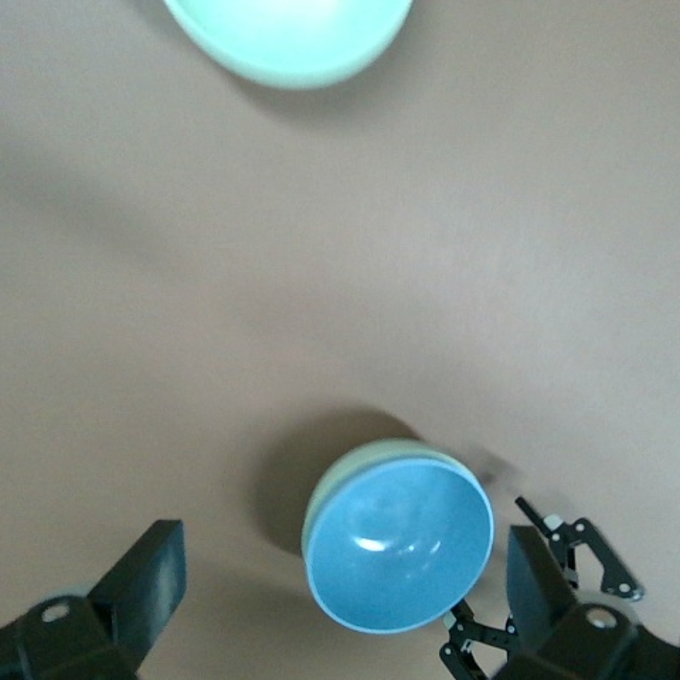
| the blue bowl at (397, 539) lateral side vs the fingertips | right |
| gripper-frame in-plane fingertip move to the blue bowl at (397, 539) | right: 0.022 m, down: 0.108 m |
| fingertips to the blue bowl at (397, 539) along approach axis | 0.248 m |
